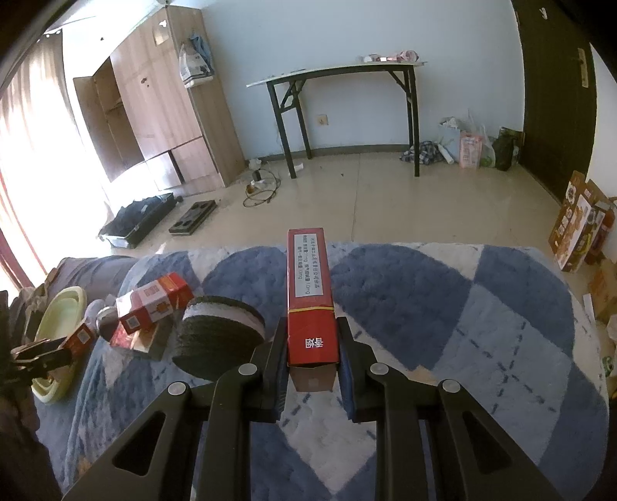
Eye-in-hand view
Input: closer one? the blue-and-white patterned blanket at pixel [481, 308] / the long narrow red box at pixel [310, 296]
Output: Looks like the long narrow red box.
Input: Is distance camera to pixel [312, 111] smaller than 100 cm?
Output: no
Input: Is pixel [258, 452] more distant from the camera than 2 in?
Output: yes
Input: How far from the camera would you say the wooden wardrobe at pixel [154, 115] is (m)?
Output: Estimated at 1.283 m.
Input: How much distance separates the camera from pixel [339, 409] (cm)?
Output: It's about 15.4 cm away.
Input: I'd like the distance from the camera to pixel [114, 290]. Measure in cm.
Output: 33.4 cm from the camera.
